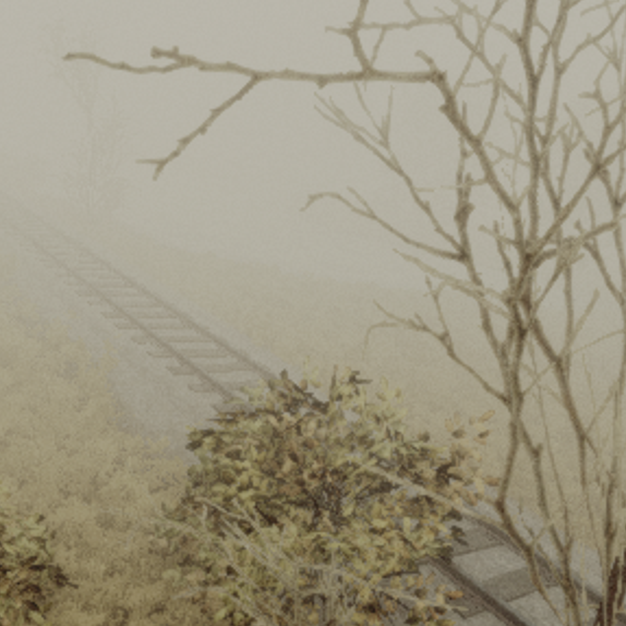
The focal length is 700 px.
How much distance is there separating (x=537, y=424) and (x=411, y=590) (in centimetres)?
1024

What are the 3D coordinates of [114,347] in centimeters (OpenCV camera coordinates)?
(-465, 84, 1574)

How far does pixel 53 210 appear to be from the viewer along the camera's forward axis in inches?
1310

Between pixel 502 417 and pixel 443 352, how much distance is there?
5.79 m

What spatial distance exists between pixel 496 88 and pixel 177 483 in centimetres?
956

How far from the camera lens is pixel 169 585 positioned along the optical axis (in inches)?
326

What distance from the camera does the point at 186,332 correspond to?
17615 millimetres

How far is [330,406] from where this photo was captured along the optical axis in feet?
23.3

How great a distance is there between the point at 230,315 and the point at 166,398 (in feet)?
24.7

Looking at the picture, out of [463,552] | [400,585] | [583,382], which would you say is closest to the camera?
[400,585]

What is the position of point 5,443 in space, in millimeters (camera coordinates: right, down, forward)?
(-5314, 2263, 11363)

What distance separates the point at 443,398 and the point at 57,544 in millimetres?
10382

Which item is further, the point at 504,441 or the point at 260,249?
the point at 260,249

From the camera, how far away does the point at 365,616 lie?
735cm

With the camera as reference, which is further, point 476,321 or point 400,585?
point 476,321

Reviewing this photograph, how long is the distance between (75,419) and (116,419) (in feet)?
2.66

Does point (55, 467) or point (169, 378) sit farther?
point (169, 378)

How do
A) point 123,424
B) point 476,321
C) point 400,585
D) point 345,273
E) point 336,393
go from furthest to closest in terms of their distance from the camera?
point 345,273 → point 476,321 → point 123,424 → point 400,585 → point 336,393
